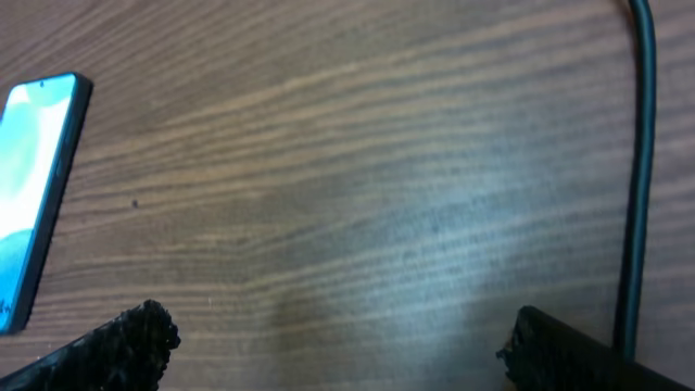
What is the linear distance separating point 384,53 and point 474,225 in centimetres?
8.4

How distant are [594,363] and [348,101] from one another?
0.407ft

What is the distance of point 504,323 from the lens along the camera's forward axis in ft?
0.371

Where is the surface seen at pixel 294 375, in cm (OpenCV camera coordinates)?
(-1.9, 6.9, 13.3)

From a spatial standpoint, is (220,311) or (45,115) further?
(45,115)

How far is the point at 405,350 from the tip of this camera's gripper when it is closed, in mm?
39

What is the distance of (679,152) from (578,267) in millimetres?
47

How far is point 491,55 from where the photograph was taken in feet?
0.450

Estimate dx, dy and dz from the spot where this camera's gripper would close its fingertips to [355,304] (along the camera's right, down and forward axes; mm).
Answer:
(4, 7, 37)

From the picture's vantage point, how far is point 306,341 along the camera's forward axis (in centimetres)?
13.5

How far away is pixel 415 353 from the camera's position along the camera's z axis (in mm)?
120

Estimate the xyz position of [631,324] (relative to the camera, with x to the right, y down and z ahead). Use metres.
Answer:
(0.082, 0.037, 0.100)

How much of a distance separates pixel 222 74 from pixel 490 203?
14.9 centimetres

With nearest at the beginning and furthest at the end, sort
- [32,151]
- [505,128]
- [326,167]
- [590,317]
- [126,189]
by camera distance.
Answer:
[590,317], [505,128], [326,167], [126,189], [32,151]

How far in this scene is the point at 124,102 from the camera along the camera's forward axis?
8.32 inches

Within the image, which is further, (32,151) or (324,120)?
(32,151)

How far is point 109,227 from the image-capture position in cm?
18.9

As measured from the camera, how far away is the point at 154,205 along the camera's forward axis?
181 millimetres

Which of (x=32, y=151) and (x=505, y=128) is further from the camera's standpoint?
(x=32, y=151)

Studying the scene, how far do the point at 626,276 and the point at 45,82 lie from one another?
32.6cm

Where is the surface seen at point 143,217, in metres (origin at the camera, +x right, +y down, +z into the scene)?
(-0.104, 0.012, 0.182)

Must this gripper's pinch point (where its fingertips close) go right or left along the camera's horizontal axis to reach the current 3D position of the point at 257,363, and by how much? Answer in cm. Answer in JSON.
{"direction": "left", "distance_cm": 3.4}

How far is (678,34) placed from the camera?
11.6cm

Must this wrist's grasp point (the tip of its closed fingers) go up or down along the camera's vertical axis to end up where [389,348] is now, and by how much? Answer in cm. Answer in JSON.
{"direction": "down", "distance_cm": 1.9}

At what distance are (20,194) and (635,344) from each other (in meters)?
0.304

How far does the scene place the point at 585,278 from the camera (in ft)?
0.356

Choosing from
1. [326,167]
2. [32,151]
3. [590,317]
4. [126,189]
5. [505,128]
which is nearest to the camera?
[590,317]
